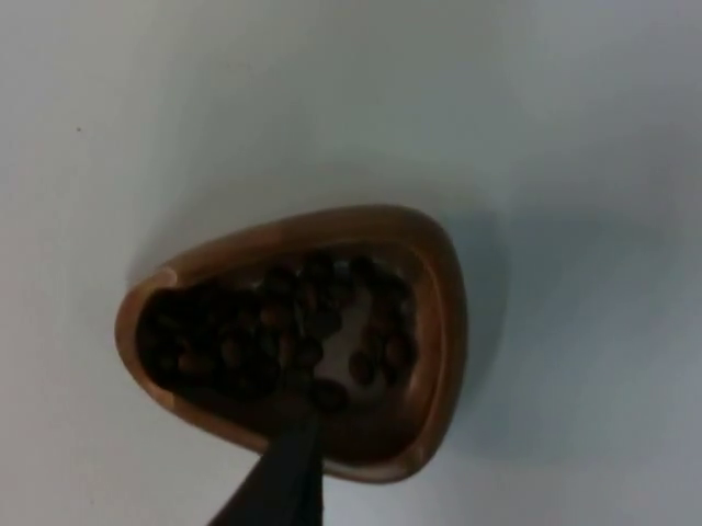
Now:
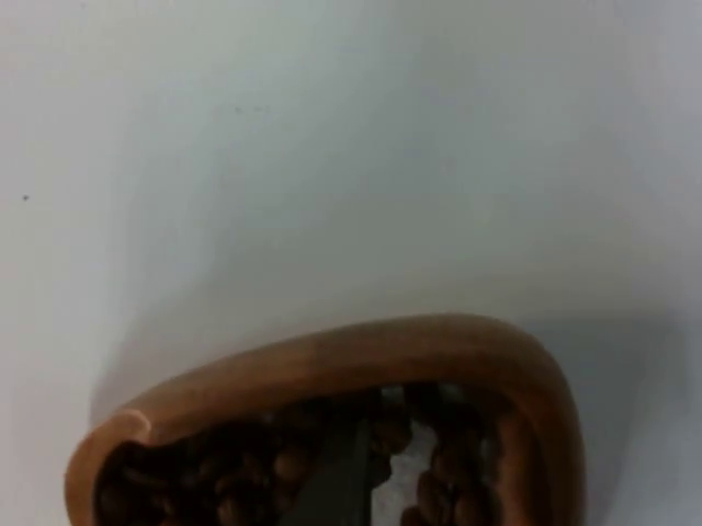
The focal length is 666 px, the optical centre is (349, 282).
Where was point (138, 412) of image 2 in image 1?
[169, 268]
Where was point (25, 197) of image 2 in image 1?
[79, 129]
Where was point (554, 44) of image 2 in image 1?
[451, 23]
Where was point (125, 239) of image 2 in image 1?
[151, 160]
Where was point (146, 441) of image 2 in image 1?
[174, 286]
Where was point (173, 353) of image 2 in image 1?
[186, 243]
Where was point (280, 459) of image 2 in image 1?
[263, 311]
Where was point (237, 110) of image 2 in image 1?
[231, 68]
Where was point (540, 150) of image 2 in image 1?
[443, 97]
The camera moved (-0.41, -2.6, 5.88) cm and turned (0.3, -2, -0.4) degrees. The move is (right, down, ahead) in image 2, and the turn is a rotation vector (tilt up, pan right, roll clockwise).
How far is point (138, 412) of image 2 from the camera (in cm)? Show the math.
Same point in image 1: (169, 268)
Lens distortion: small
With the camera's turn undone = (169, 268) rotated by (-0.3, 2, 0.4) degrees = (194, 270)
Disparity in y = 270 - 412 = -142 px
Pixels from centre = 270 - 282 = -12 px
Depth = (focal length * move down - pixels from centre * move ahead) / disparity = (666 * (-2.6) - (-12) * 5.88) / (-142) = (-1731.6 - (-70.56)) / (-142) = -1661.04 / (-142) = 11.7 cm
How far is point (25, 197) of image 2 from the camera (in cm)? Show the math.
Same point in image 1: (79, 129)
Lens distortion: small
With the camera's turn undone = (79, 129) rotated by (-0.3, 2, 0.4) degrees = (107, 133)
Disparity in x = 107 - 25 = 82 px
Pixels from centre = 107 - 349 = -242 px
Depth = (focal length * move right - pixels from centre * move ahead) / disparity = (666 * (-0.41) - (-242) * 5.88) / 82 = (-273.06 - (-1422.96)) / 82 = 1149.9 / 82 = 14.0 cm
